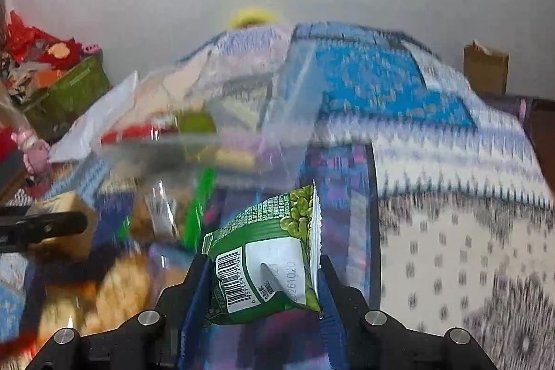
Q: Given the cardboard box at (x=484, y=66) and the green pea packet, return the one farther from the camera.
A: My answer is the cardboard box.
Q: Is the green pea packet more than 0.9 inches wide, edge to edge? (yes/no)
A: Yes
